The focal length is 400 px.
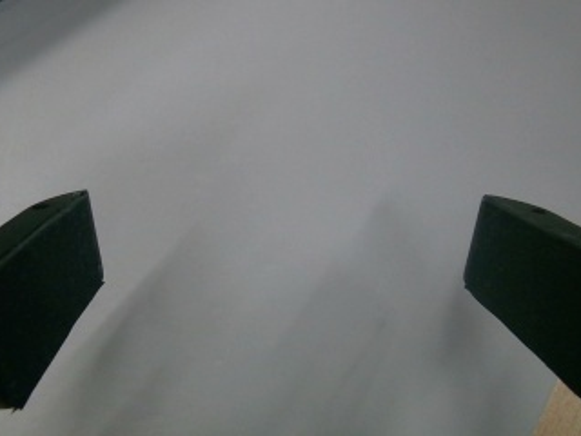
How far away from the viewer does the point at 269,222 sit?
0.128 meters

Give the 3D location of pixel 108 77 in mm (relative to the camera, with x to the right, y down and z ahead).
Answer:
(-72, -56, 149)

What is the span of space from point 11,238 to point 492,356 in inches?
4.82

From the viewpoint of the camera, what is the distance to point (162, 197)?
5.05 inches

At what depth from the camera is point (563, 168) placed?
0.148m

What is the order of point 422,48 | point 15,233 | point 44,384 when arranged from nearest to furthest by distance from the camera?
point 15,233
point 44,384
point 422,48

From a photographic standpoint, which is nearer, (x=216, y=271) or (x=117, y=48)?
(x=216, y=271)

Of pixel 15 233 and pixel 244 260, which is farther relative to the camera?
pixel 244 260

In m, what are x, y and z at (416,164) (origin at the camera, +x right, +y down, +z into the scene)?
(0.044, -0.019, 0.143)

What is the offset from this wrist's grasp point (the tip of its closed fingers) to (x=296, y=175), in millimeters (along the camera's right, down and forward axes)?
(2, -17, 25)

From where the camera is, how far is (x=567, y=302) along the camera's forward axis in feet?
0.241

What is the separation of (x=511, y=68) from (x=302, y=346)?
0.143 metres

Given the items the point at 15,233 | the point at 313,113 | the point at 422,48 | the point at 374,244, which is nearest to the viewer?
the point at 15,233

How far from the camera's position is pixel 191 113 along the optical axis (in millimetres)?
145

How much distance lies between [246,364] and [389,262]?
5.3cm

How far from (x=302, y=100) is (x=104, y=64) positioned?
0.265ft

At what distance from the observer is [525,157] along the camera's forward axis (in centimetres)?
14.9

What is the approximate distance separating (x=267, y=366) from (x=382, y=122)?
0.096m

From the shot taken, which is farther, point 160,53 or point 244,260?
point 160,53

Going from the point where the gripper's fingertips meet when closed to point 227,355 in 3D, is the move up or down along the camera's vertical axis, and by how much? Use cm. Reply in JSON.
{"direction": "down", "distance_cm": 3.6}

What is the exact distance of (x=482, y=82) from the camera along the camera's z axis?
0.537 ft

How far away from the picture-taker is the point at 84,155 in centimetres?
13.3

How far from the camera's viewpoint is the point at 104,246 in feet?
0.389

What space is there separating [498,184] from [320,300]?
0.251 feet

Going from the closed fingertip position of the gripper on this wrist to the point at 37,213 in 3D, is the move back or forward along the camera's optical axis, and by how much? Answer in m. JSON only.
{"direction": "back", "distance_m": 0.037}

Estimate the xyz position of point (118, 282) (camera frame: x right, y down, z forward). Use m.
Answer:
(-0.051, 0.019, 0.114)

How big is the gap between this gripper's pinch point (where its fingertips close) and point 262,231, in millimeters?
17
